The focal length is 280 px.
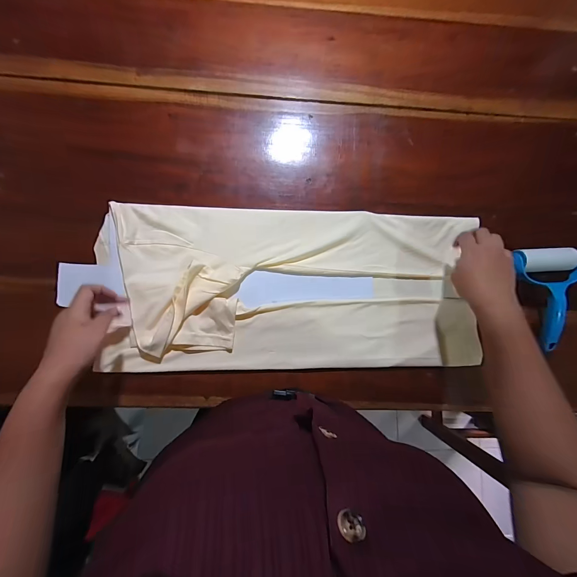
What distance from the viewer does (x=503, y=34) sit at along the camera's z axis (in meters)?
0.569

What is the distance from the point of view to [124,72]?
1.740ft

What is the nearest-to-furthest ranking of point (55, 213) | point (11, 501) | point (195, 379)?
point (11, 501), point (195, 379), point (55, 213)

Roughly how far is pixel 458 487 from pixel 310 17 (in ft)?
2.540

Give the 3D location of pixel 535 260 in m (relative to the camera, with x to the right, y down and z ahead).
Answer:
(0.505, -0.056, 0.581)

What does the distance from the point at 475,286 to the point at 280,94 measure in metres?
0.487

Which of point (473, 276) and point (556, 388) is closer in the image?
point (556, 388)

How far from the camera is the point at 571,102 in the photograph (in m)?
0.575

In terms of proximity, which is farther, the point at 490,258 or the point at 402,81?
the point at 402,81

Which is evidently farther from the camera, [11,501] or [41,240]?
[41,240]

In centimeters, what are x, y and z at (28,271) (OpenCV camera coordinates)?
(-46.5, -3.0, 50.8)

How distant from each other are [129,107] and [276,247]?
37.5 centimetres

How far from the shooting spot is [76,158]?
0.561 metres

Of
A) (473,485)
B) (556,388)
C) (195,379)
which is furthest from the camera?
(473,485)

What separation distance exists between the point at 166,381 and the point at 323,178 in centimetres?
46.5

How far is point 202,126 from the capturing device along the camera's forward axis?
0.533 metres

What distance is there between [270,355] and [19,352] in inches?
16.83

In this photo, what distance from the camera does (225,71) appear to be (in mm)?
535

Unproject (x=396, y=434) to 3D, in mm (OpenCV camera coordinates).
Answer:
(510, 690, 1344)

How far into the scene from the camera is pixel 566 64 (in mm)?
579

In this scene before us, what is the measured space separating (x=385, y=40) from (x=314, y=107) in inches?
8.08

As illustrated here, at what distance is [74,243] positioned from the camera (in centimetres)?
59.2

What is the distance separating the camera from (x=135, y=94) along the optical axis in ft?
1.735
